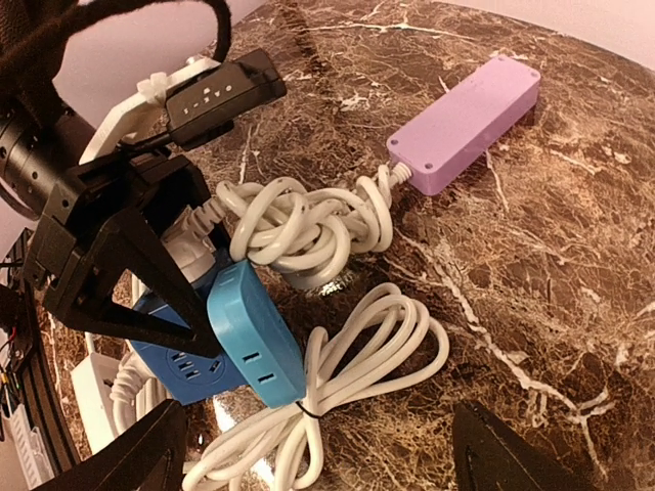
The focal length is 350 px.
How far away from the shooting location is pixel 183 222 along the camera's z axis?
0.165 m

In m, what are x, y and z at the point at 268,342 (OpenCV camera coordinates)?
(-0.020, 0.038, 0.136)

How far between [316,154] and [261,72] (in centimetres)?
19.3

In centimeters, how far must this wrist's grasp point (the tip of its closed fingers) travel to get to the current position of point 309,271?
9.1

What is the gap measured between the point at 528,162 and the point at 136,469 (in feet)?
0.984

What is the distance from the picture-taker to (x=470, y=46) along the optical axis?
1.068ft

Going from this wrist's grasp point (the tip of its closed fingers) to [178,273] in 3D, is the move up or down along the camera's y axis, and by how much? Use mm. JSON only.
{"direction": "up", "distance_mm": 40}

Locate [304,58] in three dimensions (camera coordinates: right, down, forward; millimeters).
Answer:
(-17, -243, 411)

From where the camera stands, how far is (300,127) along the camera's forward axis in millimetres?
346

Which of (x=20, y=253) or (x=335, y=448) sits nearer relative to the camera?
(x=335, y=448)

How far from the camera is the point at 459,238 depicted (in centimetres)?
23.4

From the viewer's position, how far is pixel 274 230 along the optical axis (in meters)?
0.168

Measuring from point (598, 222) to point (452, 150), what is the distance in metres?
0.124

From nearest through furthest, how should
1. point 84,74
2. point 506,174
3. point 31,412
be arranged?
point 506,174, point 31,412, point 84,74

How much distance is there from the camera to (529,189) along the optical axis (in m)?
0.230

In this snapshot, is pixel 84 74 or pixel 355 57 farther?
pixel 84 74

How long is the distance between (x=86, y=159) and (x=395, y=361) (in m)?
0.183

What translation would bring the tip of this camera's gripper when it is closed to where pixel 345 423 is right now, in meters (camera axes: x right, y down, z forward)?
(0.017, 0.061, 0.109)

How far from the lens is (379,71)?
1.147 feet

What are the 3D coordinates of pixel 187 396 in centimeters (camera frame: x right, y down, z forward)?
(-7.0, 8.1, 16.8)

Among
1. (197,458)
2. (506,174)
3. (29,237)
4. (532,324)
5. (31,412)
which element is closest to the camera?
(532,324)

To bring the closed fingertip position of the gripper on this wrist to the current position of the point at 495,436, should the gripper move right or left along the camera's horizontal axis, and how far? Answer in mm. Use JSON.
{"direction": "right", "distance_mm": 43}

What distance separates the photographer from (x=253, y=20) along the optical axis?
544mm

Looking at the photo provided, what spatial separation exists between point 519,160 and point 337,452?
25.4 cm

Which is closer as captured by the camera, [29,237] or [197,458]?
[197,458]

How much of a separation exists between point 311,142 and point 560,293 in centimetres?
25.2

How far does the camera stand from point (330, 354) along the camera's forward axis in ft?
0.626
